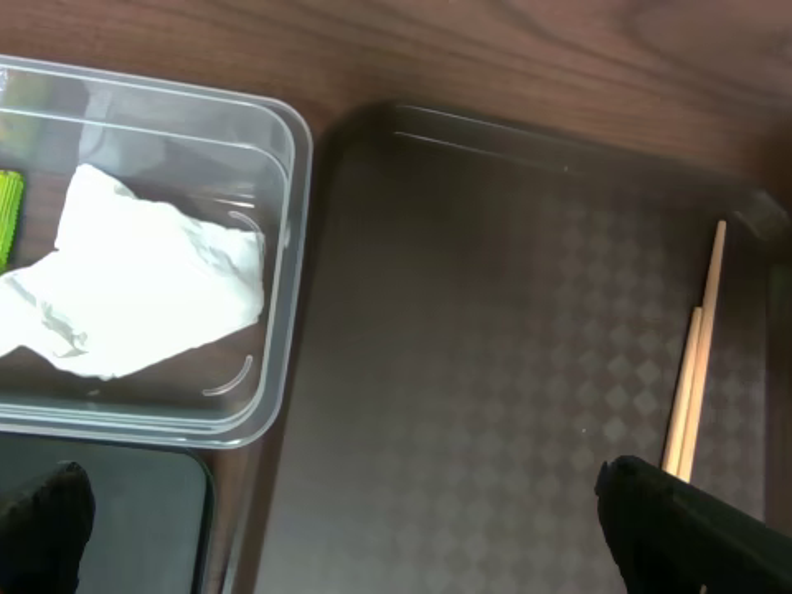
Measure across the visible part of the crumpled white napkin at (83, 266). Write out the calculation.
True size ≈ 10.3 cm
Opposite edges: (69, 372), (96, 169)
Size in the image = √((96 - 69)² + (372 - 169)²) = 205 px
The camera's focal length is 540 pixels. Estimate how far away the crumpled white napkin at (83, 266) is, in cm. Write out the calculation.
Depth = focal length · true size / size in the image = 540 · 10.3 / 205 = 27.1 cm
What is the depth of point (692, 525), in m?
0.072
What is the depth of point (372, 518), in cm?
27.4
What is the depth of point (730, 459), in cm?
30.3
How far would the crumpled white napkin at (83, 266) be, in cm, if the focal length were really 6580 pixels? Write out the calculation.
Depth = focal length · true size / size in the image = 6580 · 10.3 / 205 = 330.6 cm
